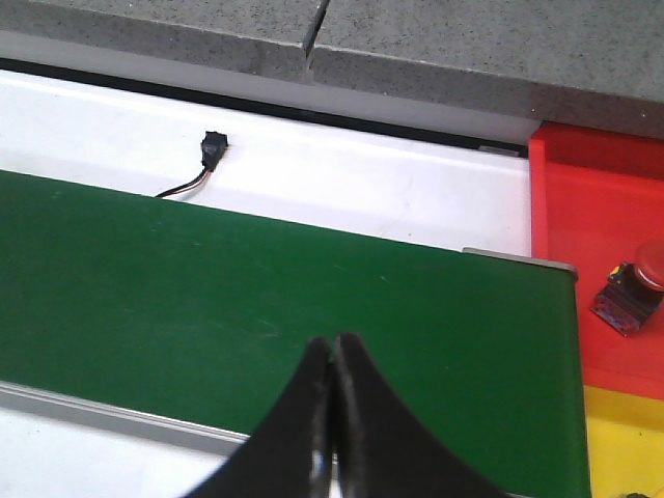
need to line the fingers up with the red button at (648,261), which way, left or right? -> Right.
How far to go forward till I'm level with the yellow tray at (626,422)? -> 8 in.
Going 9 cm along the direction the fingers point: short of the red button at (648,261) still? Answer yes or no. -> Yes.
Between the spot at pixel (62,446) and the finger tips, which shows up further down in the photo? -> The spot at pixel (62,446).
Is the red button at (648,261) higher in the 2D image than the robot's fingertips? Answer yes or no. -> Yes.
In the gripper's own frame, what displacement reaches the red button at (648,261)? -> Right by 8 in, down by 3 in, forward by 9 in.
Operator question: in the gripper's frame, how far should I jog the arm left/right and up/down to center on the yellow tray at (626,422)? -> Right by 8 in, down by 7 in.
